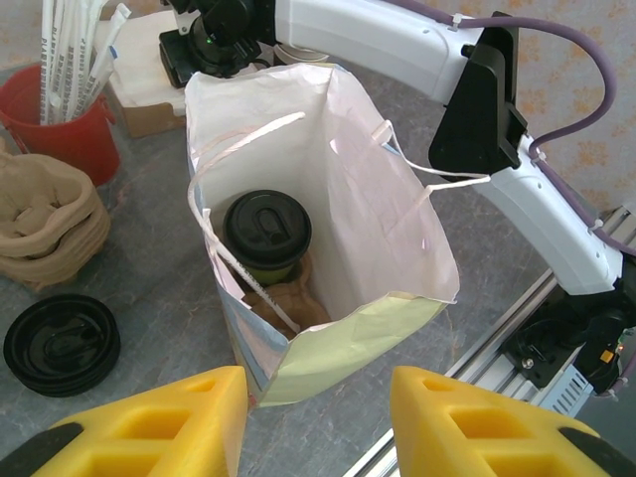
What's the distance between pixel 413,461 and pixel 337,150? In centimetres, please. Leave out the unit. Answer: 28.4
I need to know: is pixel 413,461 nearer the camera than pixel 625,303 is? Answer: yes
So how far away from us is pixel 337,150 in this picture? In centimetres, please. Leave out the unit. Answer: 33.3
Between pixel 318,58 and pixel 625,303, how far is it? In centimetres, please. Leave out the unit. Answer: 47.4
Checking: how far is pixel 463,257 from pixel 409,58? In centimetres, please. Leave out the unit. Answer: 33.4
Find the depth of pixel 290,108. In centimetres, please. Leave out the unit. Answer: 33.1
Depth of pixel 318,58 from the viewer? In centimetres, please. Leave out the unit. Answer: 53.7
